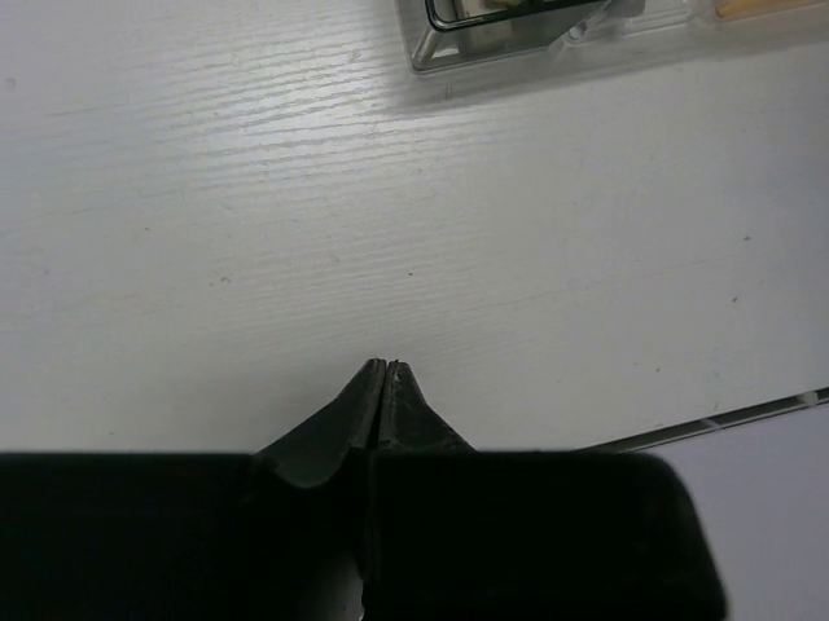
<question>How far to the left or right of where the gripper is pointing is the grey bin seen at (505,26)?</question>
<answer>For the grey bin seen at (505,26): 45 mm right.</answer>
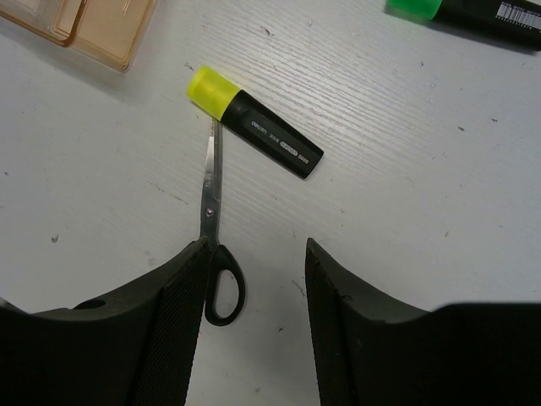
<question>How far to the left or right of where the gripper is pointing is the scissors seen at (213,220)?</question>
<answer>For the scissors seen at (213,220): 38 mm left.</answer>
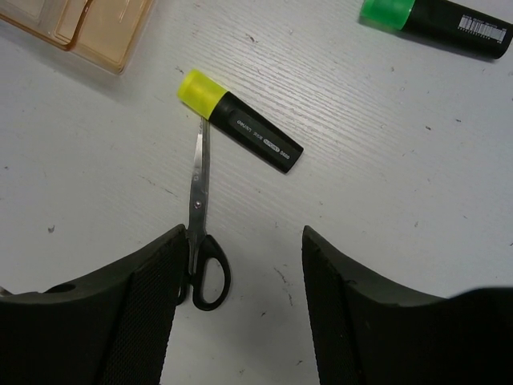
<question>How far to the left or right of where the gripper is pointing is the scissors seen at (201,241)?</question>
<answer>For the scissors seen at (201,241): 39 mm left.</answer>
